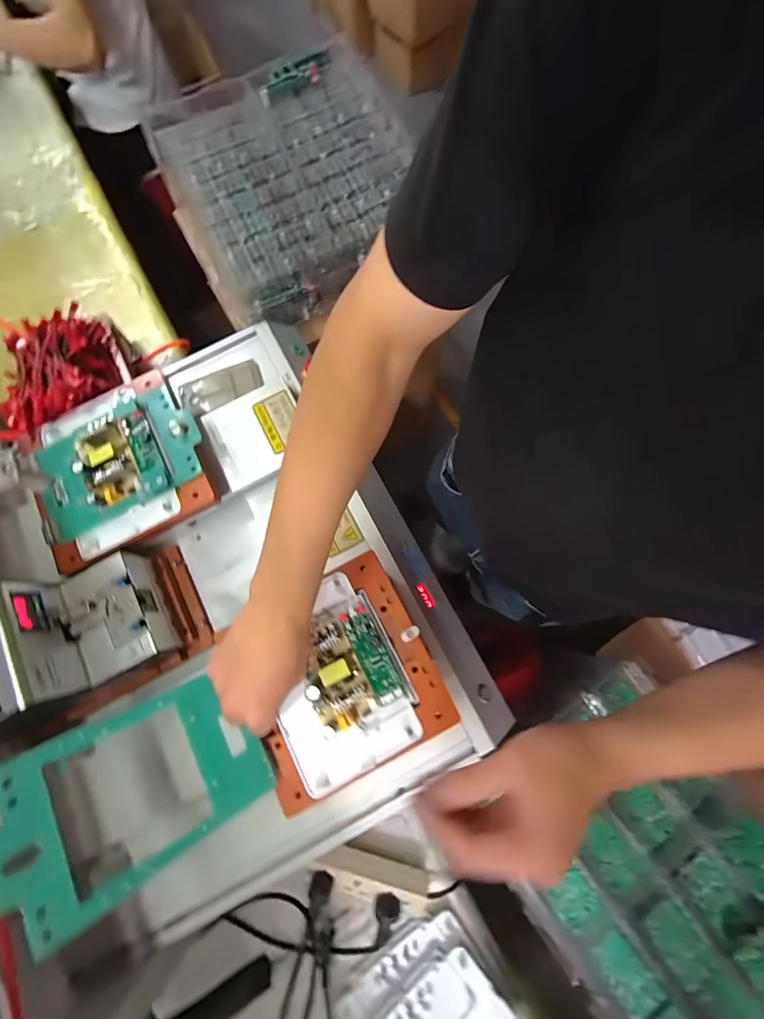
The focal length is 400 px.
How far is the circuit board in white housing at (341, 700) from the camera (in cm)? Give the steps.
Edges: (322, 581), (404, 750)
Actual span: about 18.9 cm
Span in the image = sqrt((404 - 322)^2 + (750 - 581)^2) = 188 px
Depth = focal length * actual span / span in the image = 400 * 18.9 / 188 = 40.2 cm
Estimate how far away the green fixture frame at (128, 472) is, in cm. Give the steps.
Edges: (41, 495), (194, 417)
Actual span: about 20.6 cm
Span in the image = sqrt((194 - 41)^2 + (495 - 417)^2) = 172 px
Depth = focal length * actual span / span in the image = 400 * 20.6 / 172 = 47.9 cm
